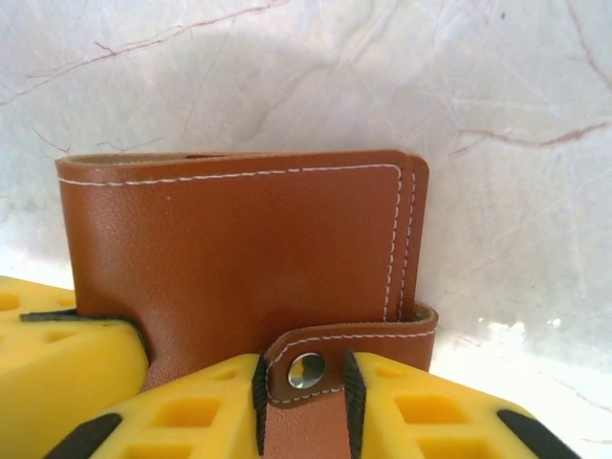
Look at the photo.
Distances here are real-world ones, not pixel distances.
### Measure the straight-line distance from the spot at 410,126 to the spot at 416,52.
0.017 m

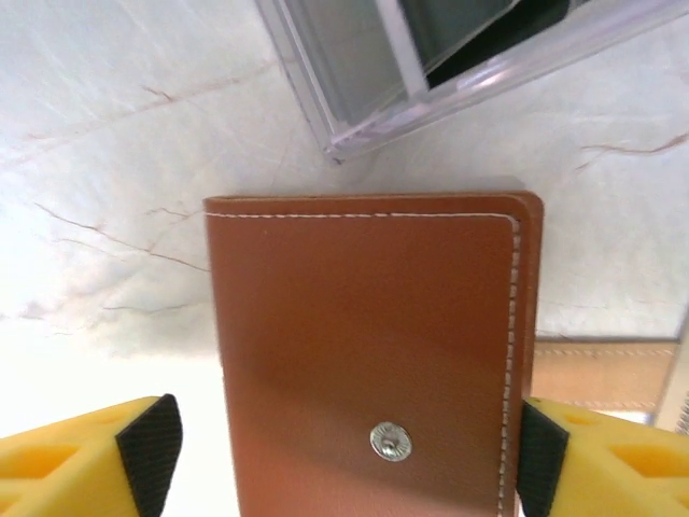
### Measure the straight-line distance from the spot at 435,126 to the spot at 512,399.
0.065 m

